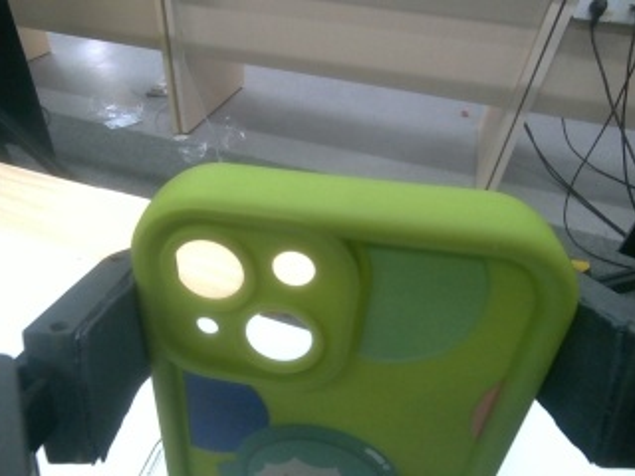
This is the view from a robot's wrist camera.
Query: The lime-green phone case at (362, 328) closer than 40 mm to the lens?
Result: No.
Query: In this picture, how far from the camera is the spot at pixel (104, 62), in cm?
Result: 224.6 cm.
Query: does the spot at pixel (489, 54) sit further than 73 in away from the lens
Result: No.
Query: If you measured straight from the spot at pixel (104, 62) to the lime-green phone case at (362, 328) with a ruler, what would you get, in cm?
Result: 264.4 cm.
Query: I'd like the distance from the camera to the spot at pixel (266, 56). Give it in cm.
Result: 147.8 cm.
